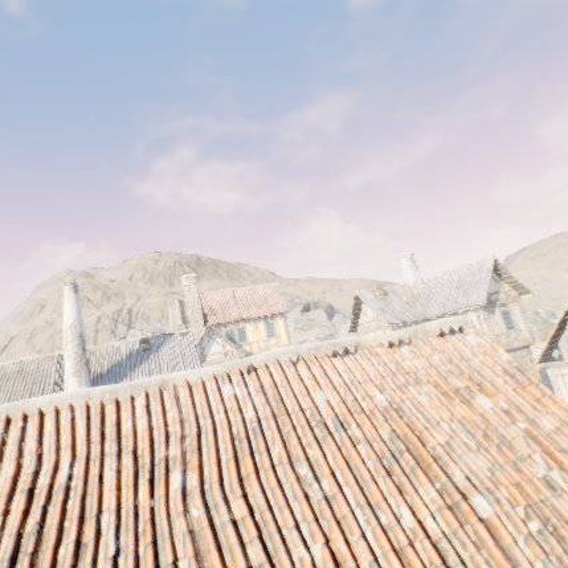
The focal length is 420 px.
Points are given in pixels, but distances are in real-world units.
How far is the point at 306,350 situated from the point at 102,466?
10.1ft

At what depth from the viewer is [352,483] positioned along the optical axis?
4760 mm

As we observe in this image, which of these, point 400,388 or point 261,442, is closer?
point 261,442

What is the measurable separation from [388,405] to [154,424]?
9.70 feet

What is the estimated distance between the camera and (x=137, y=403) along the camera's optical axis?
18.1 feet

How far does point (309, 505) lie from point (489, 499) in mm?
1891

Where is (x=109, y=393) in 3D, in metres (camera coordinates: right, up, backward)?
(-2.32, -1.46, -5.51)

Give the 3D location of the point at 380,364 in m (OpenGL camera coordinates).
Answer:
(1.35, -1.16, -6.38)

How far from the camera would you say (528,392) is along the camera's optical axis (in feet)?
20.2

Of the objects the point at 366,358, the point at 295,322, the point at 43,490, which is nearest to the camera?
the point at 43,490

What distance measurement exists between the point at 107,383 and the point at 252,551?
19.9m

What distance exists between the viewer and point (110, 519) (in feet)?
13.9

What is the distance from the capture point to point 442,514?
4.61 metres

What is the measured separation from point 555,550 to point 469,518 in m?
0.72

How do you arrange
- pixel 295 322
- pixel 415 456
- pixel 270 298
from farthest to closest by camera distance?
1. pixel 295 322
2. pixel 270 298
3. pixel 415 456

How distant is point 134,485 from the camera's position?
4537 millimetres

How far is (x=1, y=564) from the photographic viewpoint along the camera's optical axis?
3.80m

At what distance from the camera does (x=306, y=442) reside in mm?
5211

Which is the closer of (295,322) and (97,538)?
(97,538)

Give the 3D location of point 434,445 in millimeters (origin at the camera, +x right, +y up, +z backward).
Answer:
(1709, -1867, -5284)

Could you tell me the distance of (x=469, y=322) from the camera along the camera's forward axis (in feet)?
24.1

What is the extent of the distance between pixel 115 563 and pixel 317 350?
141 inches

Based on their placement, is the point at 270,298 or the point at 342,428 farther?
the point at 270,298
